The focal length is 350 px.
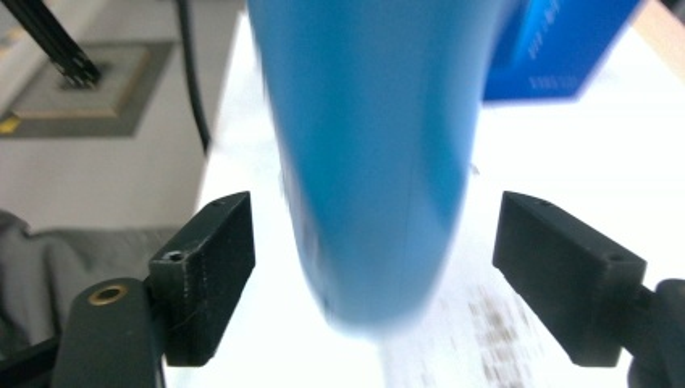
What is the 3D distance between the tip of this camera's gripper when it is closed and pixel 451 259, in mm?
188

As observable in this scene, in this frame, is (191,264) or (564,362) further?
(564,362)

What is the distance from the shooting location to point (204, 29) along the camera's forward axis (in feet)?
5.69

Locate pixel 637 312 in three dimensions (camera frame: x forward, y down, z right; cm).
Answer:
(6.5, 2.2, 5.5)

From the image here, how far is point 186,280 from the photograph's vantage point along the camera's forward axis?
0.213ft

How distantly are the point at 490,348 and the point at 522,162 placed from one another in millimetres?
174

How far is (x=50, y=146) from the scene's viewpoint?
4.331 ft

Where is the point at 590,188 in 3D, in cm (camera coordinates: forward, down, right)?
(30.8, -0.5, 22.0)

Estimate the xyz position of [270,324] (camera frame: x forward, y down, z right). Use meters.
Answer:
(0.257, 0.096, -0.052)

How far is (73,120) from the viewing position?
139.3 cm

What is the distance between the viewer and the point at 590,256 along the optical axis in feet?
0.22

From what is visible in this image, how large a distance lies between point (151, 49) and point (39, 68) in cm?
48.3

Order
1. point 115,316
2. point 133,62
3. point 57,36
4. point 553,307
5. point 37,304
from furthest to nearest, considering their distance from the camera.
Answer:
point 133,62, point 57,36, point 37,304, point 553,307, point 115,316

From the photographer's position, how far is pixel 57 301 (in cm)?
35.6

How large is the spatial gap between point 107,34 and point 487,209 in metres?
2.09

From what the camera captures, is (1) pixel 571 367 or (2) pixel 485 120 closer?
(1) pixel 571 367

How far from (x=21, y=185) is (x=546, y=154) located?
1.59m

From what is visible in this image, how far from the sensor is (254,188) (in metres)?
0.33

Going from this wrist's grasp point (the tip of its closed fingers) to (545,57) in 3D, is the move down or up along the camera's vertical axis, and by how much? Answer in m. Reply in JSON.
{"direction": "up", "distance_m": 0.132}

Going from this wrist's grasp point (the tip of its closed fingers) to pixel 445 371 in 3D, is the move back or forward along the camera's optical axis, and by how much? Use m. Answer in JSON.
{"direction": "forward", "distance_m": 0.121}

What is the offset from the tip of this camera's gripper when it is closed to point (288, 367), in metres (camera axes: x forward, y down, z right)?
(0.127, 0.113, -0.045)

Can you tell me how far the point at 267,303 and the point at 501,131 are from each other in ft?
0.90

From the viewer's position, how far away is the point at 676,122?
13.60 inches

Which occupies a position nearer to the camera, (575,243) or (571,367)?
(575,243)

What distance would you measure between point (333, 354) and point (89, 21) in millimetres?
2268

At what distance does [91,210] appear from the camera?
1.14 m

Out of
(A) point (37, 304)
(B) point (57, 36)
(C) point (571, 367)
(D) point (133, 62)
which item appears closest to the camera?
(C) point (571, 367)
